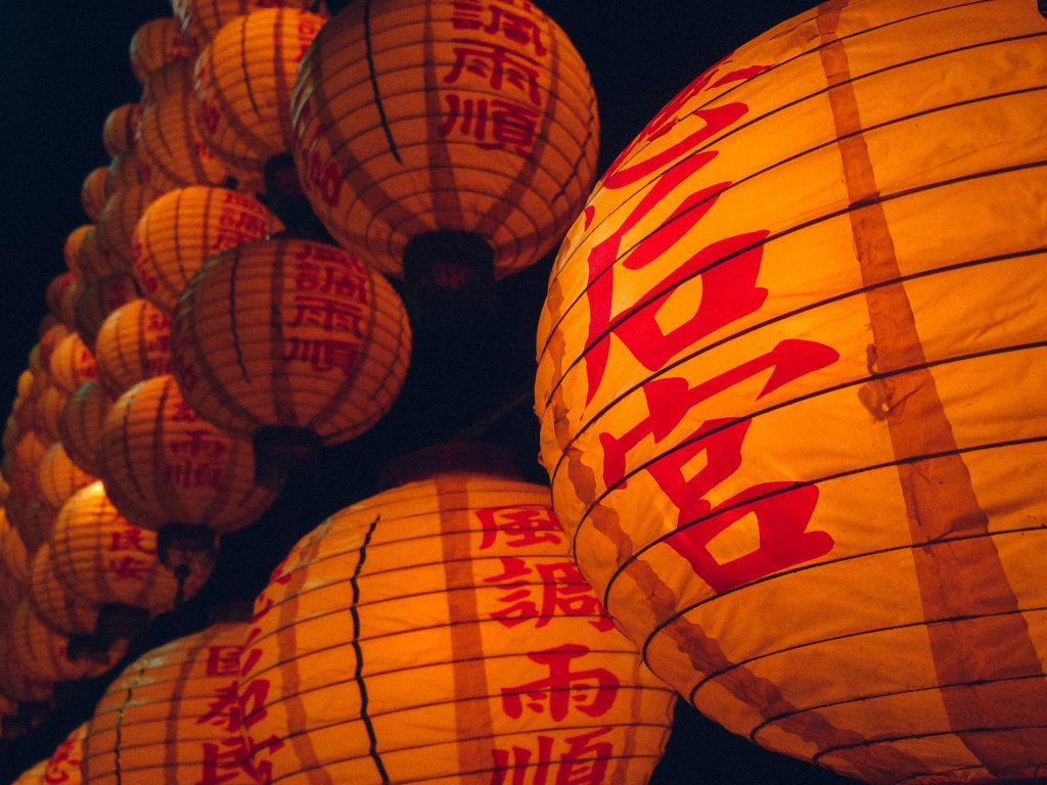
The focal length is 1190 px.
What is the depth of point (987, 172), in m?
0.881
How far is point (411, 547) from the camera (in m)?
1.321
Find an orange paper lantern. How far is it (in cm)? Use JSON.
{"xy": [291, 340], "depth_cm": 175.2}
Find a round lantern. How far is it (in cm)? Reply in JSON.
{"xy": [178, 466], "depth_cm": 207.5}
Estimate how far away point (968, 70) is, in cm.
91.5
